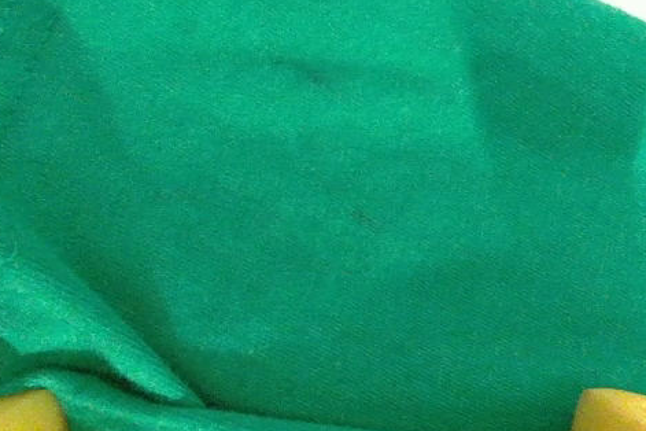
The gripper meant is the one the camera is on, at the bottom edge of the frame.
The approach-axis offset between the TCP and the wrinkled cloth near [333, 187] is 2.1 centimetres.
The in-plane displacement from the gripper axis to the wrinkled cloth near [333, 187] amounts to 0.3 centimetres to the right and 3.5 centimetres up.
